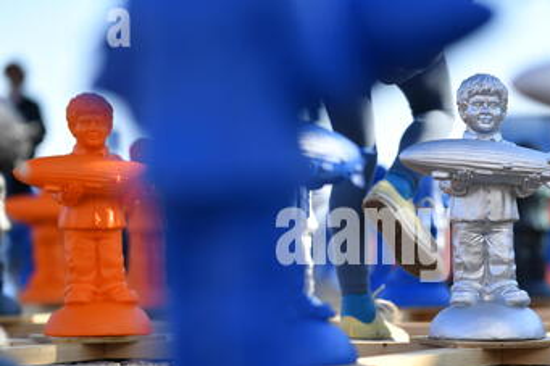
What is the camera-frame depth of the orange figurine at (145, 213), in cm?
451.3
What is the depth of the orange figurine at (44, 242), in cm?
502.3
